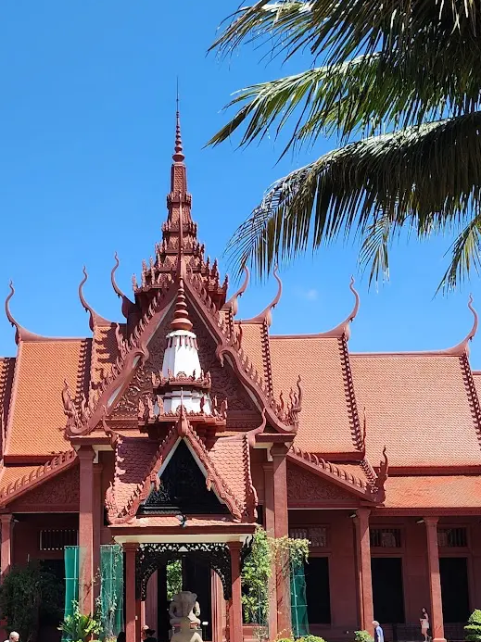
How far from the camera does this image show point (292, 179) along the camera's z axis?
10463 mm

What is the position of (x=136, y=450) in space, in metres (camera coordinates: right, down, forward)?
(-2.21, 2.78, 21.66)

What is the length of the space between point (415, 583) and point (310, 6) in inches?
931

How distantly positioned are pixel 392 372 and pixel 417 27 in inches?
1038

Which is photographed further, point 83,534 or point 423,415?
point 423,415

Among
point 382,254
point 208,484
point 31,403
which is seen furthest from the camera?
point 31,403

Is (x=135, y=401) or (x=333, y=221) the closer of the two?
(x=333, y=221)

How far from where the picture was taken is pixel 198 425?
871 inches

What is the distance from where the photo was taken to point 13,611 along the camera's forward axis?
2658cm

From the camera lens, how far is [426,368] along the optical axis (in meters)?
34.6

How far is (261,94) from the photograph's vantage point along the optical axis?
34.0ft

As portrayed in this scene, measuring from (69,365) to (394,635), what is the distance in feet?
42.9

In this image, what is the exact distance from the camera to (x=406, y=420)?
32718 mm

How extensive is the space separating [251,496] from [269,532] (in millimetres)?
5254

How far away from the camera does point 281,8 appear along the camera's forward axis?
955cm

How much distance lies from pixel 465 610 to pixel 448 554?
1.77 m

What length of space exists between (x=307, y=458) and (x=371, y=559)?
13.5ft

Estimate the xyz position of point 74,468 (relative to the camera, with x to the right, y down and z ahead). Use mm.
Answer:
(-4557, 4057, 27775)

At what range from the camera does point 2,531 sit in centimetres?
2772

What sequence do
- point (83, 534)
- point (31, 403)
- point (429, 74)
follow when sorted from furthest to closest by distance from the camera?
point (31, 403) > point (83, 534) > point (429, 74)

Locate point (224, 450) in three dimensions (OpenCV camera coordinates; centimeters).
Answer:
(-36, 300, 2348)

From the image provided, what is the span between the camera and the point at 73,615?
23.8 metres
